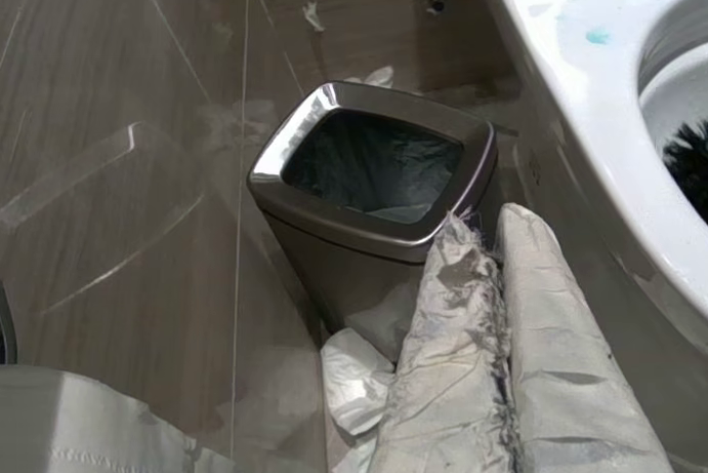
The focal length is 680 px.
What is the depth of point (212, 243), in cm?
54.8
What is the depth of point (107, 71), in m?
0.430
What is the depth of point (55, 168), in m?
0.346
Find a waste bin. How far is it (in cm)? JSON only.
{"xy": [373, 163], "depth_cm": 75.2}
